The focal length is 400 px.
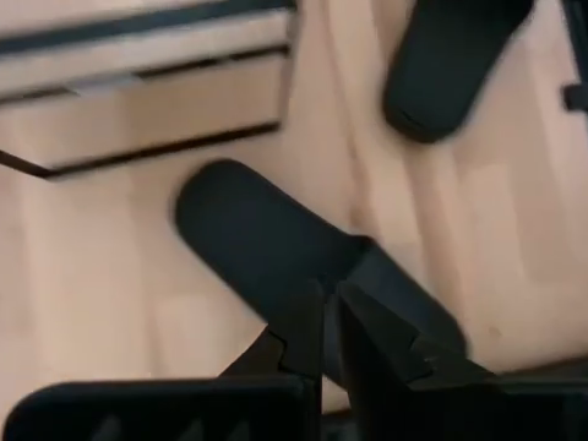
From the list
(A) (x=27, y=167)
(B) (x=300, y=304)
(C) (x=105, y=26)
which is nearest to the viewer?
(B) (x=300, y=304)

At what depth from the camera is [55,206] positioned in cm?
32.8

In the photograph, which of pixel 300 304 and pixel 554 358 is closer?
pixel 300 304

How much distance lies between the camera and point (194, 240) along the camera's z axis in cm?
31.7

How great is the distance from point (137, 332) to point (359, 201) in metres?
0.22

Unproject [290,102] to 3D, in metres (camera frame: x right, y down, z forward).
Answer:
(-0.003, -0.105, 0.352)

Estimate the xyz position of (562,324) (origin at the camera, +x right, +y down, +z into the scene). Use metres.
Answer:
(0.244, 0.094, 0.357)

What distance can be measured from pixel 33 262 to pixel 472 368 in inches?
14.07

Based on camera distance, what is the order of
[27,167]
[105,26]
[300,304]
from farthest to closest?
[27,167] > [105,26] > [300,304]

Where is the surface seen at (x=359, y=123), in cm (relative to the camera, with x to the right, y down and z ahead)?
(5.9, -8.7, 35.6)

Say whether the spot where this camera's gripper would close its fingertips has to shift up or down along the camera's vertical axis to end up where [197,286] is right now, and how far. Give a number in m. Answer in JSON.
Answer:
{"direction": "down", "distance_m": 0.035}

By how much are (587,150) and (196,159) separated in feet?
1.18

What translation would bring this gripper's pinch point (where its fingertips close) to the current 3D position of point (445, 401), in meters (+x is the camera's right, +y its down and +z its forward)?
(0.008, 0.001, -0.063)

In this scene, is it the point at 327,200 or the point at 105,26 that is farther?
the point at 327,200

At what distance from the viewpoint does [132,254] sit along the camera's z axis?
1.085 ft

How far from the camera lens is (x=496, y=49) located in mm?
343

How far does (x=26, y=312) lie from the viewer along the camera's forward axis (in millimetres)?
320

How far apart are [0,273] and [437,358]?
36.9cm

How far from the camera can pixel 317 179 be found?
0.35 metres

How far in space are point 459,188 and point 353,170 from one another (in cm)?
9.9

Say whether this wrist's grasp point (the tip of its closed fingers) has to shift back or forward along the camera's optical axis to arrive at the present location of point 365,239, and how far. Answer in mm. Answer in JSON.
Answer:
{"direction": "forward", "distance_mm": 187}

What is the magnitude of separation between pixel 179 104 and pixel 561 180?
35.4 centimetres

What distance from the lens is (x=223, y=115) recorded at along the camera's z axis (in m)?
0.35

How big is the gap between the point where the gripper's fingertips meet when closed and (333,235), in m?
0.21

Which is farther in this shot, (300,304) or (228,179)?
(228,179)

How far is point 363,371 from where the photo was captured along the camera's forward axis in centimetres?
7.8

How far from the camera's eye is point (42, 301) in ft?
1.05
